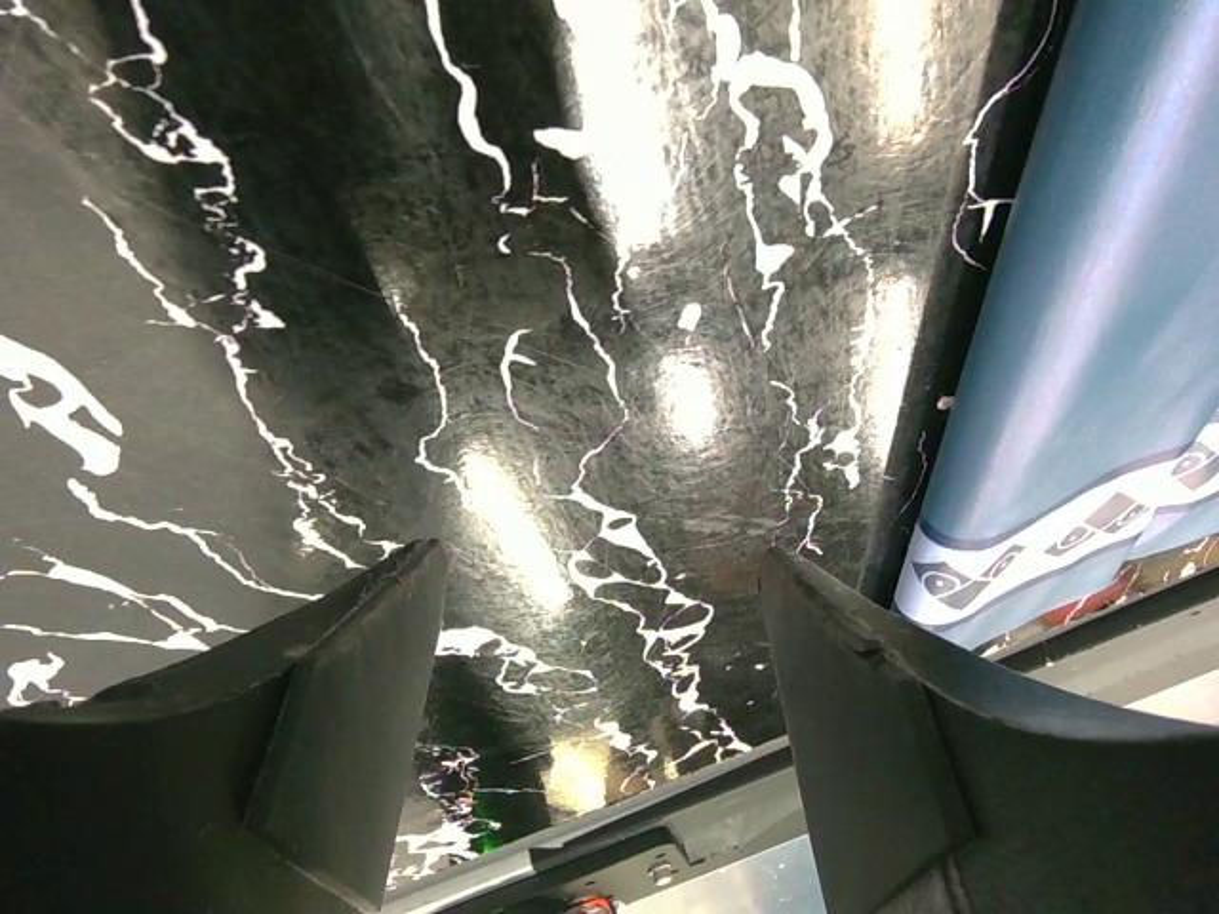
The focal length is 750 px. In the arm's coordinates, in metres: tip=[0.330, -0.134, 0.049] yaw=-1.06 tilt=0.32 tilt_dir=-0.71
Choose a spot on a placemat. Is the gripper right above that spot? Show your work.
Placemat: at (1105, 343)
Where the gripper would land: (557, 440)
Gap right in the image ~ 0.133 m
Gap up in the image ~ 0.016 m
Image right, in the arm's axes = (cos(yaw), sin(yaw)) = (cos(-1.06), sin(-1.06)) = (0.489, -0.872)
Image up, in the arm's axes = (-sin(yaw), cos(yaw)) = (0.872, 0.489)
Move = gap right * image right + gap up * image up = 0.133 * (0.489, -0.872) + 0.016 * (0.872, 0.489) = (0.079, -0.108) m
Goal = tip + move = (0.330, -0.134) + (0.079, -0.108) = (0.409, -0.242) m
Length of the move = sqrt(0.079**2 + (-0.108)**2) = 0.134 m
Lined up (within 0.02 m)? 0.134 >= 0.02, so no
